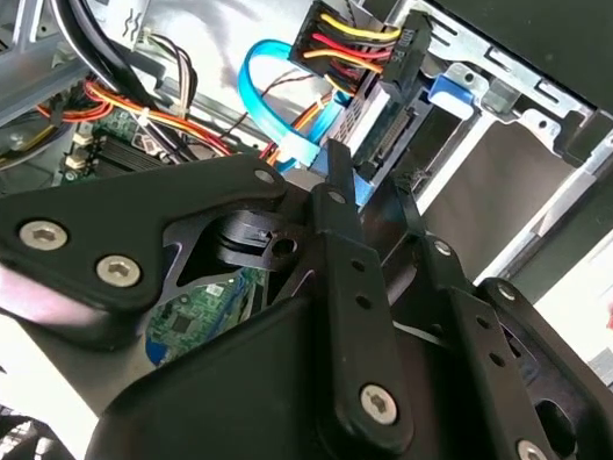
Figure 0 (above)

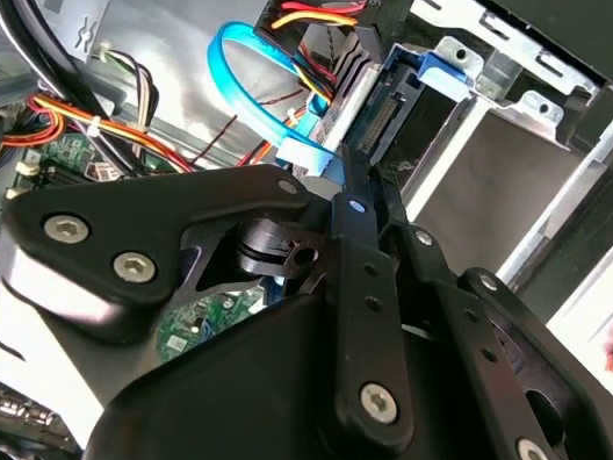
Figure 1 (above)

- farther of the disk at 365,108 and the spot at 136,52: The spot at 136,52.
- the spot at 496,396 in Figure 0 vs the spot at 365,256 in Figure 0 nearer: The spot at 496,396 in Figure 0.
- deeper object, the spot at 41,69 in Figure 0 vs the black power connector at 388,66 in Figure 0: The spot at 41,69 in Figure 0.
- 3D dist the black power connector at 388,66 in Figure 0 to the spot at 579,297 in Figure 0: 0.387 m.
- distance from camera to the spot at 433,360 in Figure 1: 0.085 m.
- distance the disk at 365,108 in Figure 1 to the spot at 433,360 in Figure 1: 0.105 m.
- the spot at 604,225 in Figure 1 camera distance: 0.155 m.
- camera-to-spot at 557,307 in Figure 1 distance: 0.169 m.
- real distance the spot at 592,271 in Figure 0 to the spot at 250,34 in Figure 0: 0.357 m.
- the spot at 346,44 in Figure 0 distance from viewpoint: 0.151 m.
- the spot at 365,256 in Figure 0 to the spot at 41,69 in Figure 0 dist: 0.232 m.
